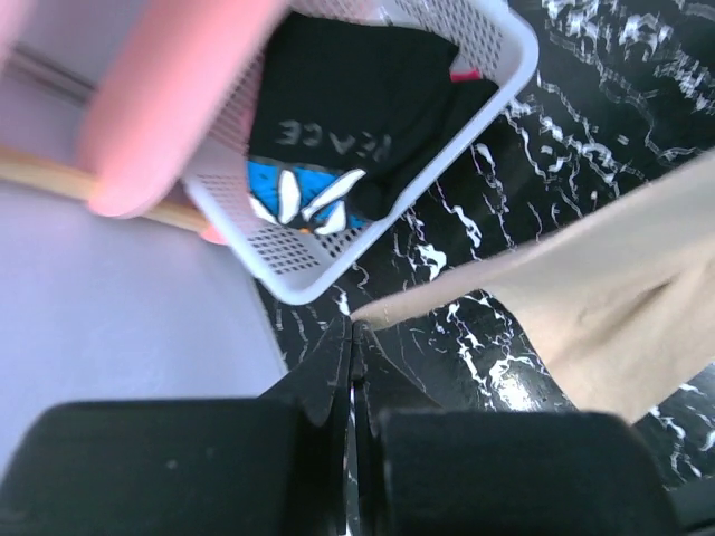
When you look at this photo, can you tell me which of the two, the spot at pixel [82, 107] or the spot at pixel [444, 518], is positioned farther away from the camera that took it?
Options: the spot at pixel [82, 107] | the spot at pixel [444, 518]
the spot at pixel [82, 107]
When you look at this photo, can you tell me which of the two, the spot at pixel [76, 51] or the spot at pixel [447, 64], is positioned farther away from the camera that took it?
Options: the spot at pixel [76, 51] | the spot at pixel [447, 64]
the spot at pixel [76, 51]
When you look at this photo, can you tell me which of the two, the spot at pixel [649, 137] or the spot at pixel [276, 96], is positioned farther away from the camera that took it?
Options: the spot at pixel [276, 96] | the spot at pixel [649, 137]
the spot at pixel [276, 96]
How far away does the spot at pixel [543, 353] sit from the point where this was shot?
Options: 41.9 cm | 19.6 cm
41.9 cm
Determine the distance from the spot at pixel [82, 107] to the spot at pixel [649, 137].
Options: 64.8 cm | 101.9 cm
64.8 cm
